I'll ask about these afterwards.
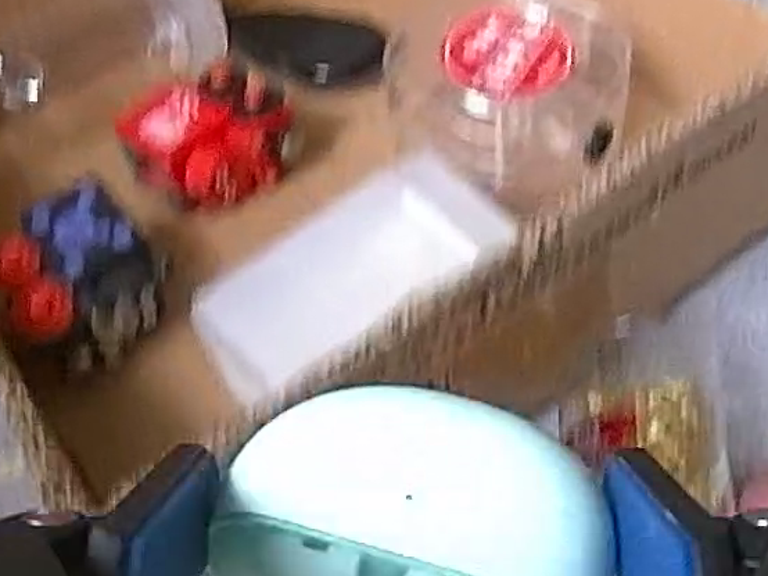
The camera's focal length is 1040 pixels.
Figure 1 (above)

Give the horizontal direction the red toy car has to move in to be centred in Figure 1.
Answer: Right.
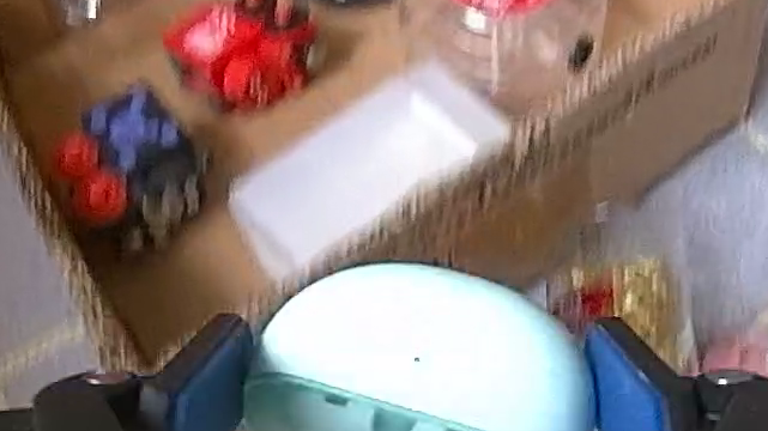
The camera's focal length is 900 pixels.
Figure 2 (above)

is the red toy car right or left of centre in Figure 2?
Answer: Left.
